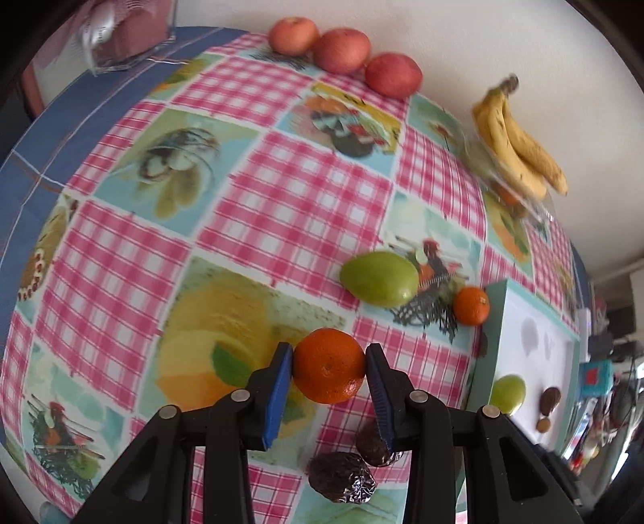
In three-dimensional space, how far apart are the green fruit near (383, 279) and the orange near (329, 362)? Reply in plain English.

~6.3 cm

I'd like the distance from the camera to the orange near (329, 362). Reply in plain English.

10.8 cm, roughly.

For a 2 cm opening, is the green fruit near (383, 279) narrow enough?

no

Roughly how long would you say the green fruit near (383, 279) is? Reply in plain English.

That's around 5.2 cm.

